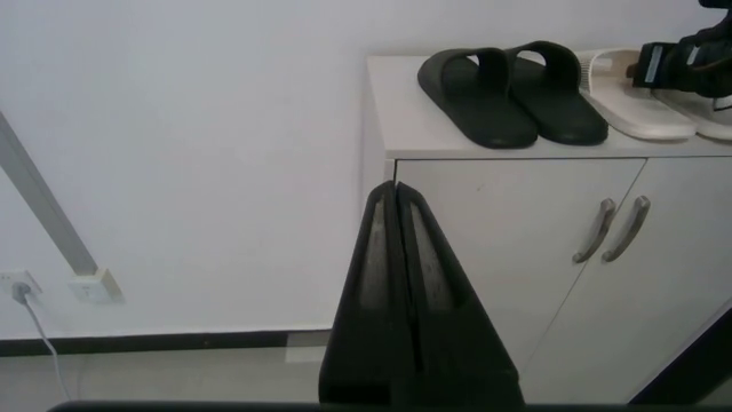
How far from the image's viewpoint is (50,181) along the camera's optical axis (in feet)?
1.804

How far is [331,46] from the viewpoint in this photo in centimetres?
47.1

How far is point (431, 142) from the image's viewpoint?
283 mm

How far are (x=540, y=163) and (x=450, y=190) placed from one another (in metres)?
0.075

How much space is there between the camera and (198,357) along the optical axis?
2.663ft

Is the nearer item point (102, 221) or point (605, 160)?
point (605, 160)

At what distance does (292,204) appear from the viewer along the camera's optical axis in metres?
0.606

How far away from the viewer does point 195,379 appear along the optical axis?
0.781 metres

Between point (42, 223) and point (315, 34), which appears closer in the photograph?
point (315, 34)

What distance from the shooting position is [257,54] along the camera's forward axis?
46.9 cm

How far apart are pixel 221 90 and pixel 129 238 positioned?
0.322 meters

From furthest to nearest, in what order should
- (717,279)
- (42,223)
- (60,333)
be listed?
(60,333), (42,223), (717,279)

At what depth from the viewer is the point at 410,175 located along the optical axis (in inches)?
11.39

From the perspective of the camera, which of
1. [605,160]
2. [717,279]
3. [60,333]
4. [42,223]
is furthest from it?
[60,333]

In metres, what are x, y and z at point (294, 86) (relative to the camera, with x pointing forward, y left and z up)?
(0.496, 0.092, 0.165)

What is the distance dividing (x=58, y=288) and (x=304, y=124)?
577 millimetres

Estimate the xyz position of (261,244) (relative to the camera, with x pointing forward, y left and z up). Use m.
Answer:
(0.654, 0.179, -0.061)

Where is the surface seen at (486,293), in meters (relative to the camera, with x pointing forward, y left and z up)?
(0.402, -0.135, -0.091)

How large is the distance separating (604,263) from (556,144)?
0.176m

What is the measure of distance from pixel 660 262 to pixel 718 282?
108 mm

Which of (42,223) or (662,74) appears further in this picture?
(42,223)

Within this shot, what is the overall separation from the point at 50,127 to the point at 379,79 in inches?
17.96

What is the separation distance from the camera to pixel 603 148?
0.980ft
